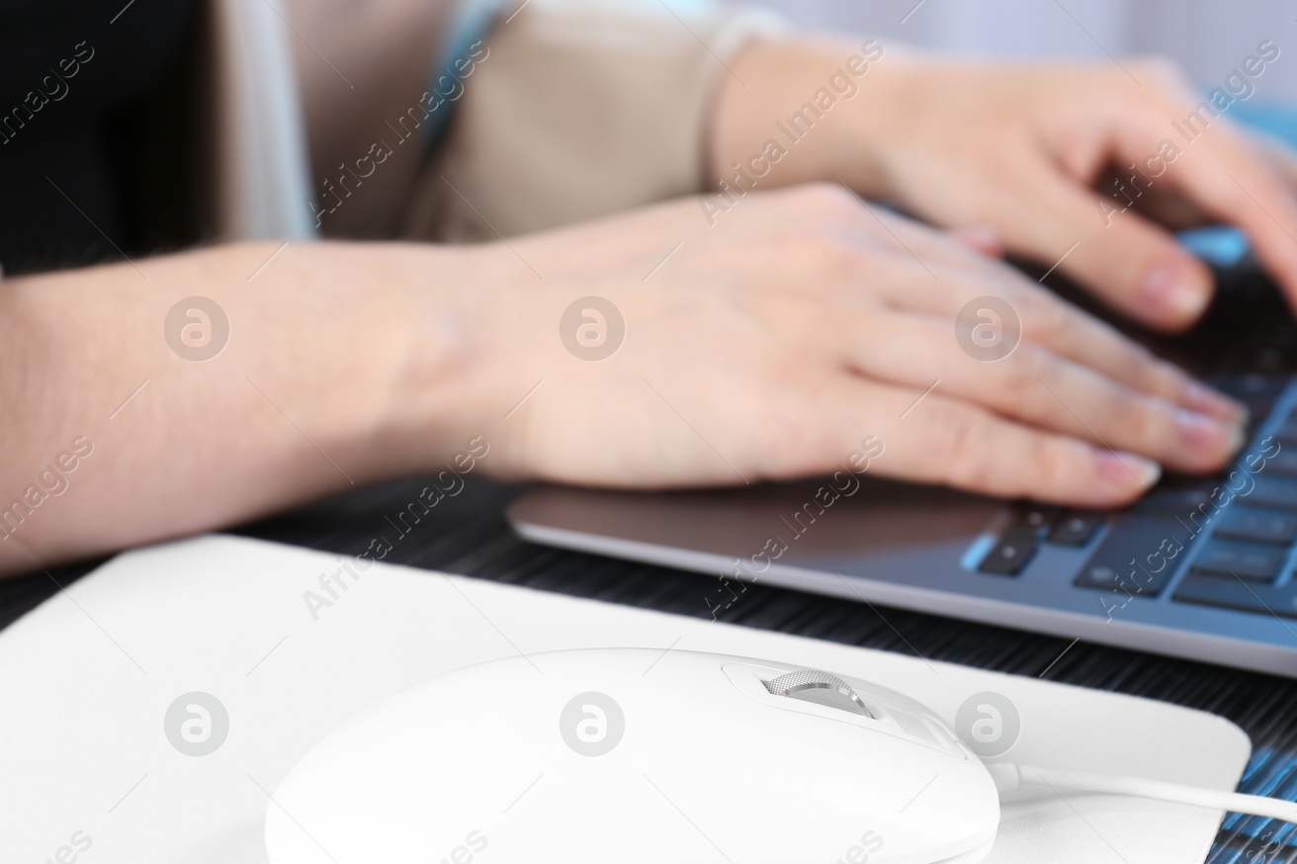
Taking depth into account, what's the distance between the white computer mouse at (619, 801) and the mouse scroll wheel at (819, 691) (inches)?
around 1.4 inches
